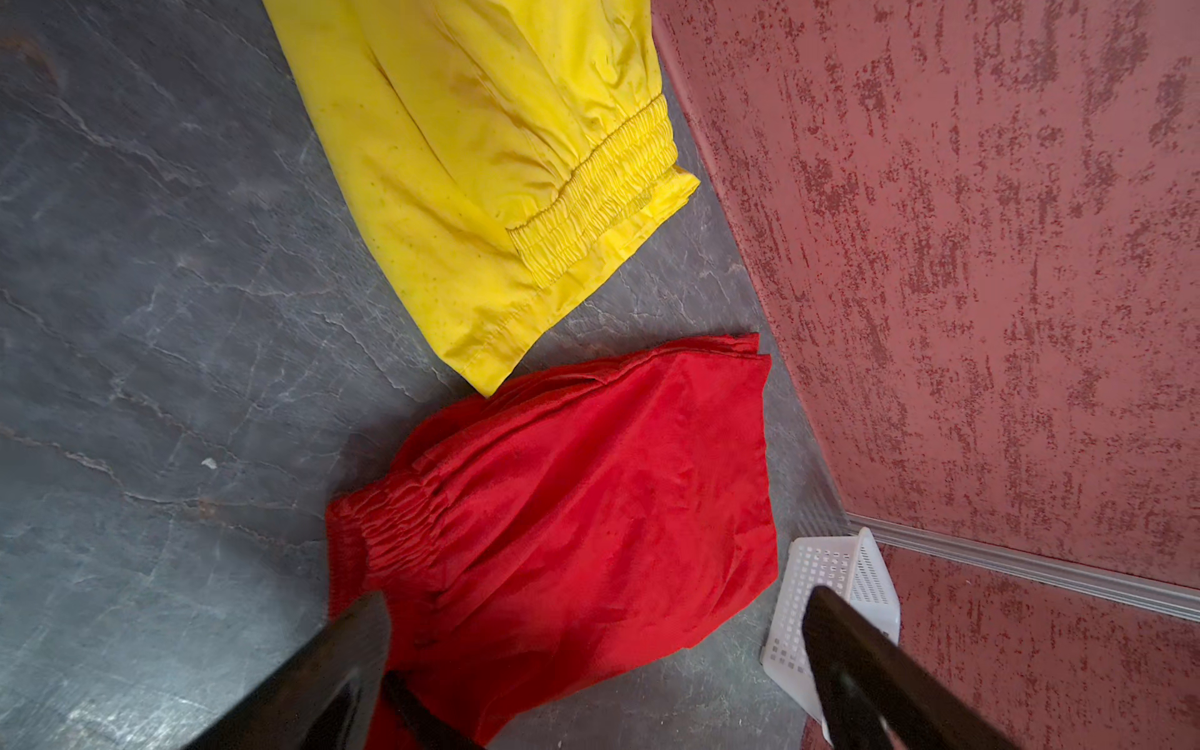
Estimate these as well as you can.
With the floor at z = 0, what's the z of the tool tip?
20 cm
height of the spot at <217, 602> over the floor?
0 cm
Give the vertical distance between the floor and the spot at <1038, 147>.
28 cm
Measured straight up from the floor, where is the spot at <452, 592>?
4 cm
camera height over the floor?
27 cm
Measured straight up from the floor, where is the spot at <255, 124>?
0 cm
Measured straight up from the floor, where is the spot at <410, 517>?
4 cm
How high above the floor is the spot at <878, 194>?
16 cm
